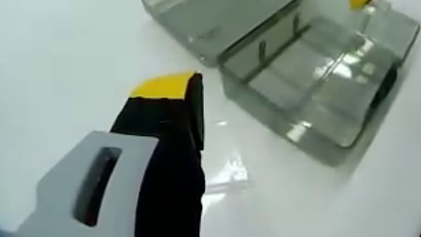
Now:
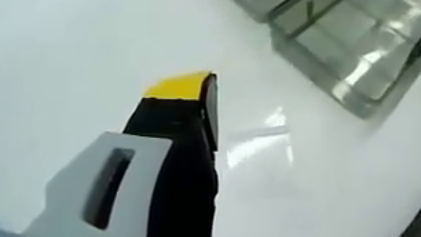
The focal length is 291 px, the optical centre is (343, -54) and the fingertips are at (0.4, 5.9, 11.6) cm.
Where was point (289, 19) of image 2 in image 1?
[240, 63]
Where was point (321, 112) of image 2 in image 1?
[286, 162]
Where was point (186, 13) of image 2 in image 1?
[130, 55]
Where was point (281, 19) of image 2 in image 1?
[232, 63]
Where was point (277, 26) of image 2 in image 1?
[228, 71]
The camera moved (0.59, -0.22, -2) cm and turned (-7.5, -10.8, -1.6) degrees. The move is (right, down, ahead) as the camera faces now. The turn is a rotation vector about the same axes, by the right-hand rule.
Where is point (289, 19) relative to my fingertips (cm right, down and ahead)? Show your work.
In image 1: (240, 63)
Lens distortion: too large to triangulate
Estimated depth ≈ 25.8 cm
Right of the camera ≈ -5.0 cm
Down from the camera ≈ 6.7 cm
From the fingertips = (right, down, depth) - fingertips = (-5.0, 6.7, 25.8) - (0.4, 5.9, 11.6) = (-5.4, 0.8, 14.2) cm
Would closing now pinch that exact spot? no
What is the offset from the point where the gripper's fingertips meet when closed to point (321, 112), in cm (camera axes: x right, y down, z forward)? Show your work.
In image 1: (286, 162)
Lens distortion: too large to triangulate
Estimated depth ≈ 21.0 cm
Right of the camera ≈ -1.8 cm
Down from the camera ≈ 13.5 cm
From the fingertips = (right, down, depth) - fingertips = (-1.8, 13.5, 21.0) - (0.4, 5.9, 11.6) = (-2.2, 7.6, 9.4) cm
Would closing now pinch that exact spot? no
